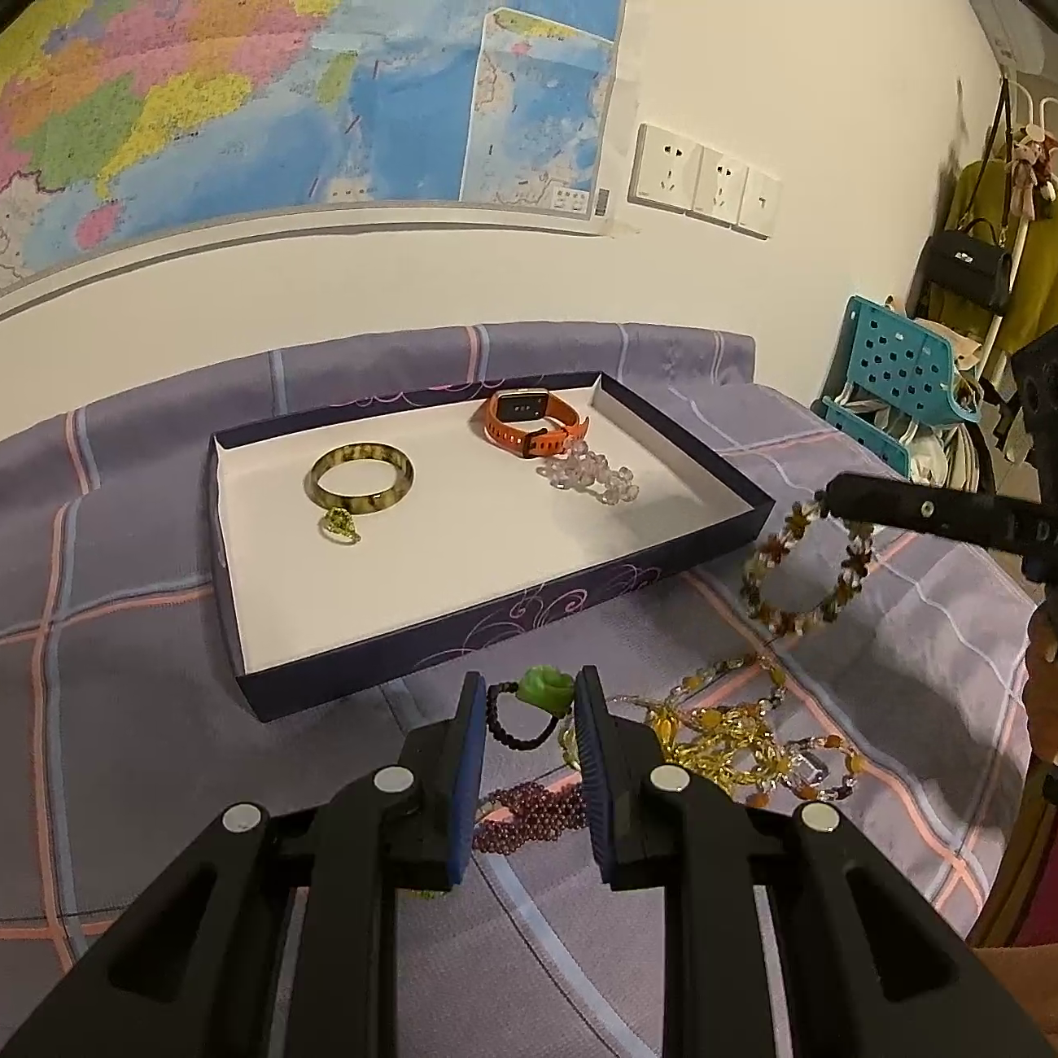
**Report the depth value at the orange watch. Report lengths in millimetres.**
349mm.

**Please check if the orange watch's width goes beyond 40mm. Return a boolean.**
True

